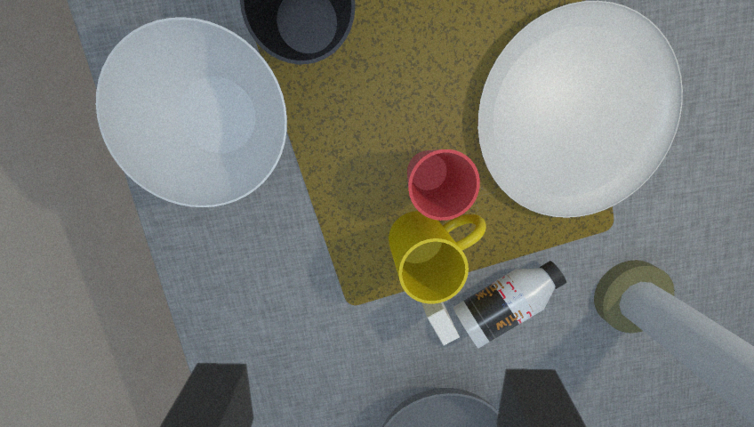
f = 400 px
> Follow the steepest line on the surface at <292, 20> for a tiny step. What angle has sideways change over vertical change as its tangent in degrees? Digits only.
90
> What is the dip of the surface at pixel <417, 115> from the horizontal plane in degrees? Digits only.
0
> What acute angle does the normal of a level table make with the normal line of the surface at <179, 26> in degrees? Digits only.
74
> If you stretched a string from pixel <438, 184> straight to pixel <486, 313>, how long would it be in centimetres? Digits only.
15.2
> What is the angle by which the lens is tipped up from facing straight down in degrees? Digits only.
16
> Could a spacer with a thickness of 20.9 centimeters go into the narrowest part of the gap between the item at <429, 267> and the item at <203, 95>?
No
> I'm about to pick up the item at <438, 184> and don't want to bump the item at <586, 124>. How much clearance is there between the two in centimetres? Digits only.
3.2
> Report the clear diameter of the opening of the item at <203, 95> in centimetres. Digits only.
15.6
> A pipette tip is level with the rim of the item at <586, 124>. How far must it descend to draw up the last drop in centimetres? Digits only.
1.4
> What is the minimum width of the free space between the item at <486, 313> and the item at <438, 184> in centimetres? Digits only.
12.3
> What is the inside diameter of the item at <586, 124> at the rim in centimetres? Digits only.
21.9
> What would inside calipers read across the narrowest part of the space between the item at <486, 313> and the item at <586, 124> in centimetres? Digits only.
5.1
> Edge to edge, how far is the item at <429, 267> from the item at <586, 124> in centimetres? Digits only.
4.5
